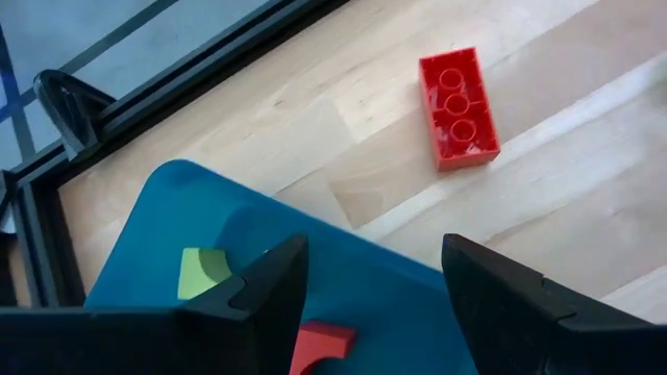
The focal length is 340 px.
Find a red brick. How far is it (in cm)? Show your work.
Pixel: (458, 109)
Endpoints: (426, 117), (488, 103)
Span in the image = √((488 − 426)² + (117 − 103)²) = 64 px
Physical span ≈ 3.4 cm
Distance = focal length × physical span / span in the image = 340 × 3.4 / 64 = 18.1 cm
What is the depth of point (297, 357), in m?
0.163
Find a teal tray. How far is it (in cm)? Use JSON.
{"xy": [188, 218], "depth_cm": 19.5}
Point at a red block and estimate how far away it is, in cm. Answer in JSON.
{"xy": [324, 344], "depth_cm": 16.0}
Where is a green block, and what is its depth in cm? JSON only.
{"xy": [203, 273], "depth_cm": 18.4}
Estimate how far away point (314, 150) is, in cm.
22.4
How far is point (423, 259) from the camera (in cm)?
19.5
